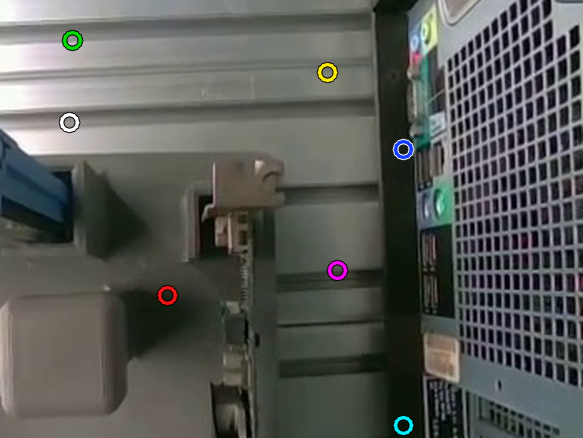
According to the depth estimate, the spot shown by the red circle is 0.29 m from the camera.
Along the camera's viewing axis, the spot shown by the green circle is 0.30 m out.
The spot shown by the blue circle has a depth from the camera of 0.30 m.
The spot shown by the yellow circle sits 0.32 m from the camera.
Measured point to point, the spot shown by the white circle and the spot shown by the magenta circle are 0.14 m apart.
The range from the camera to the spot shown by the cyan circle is 0.29 m.
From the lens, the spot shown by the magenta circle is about 0.31 m away.
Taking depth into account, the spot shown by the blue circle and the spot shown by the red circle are 0.12 m apart.
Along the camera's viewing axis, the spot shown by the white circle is 0.30 m out.
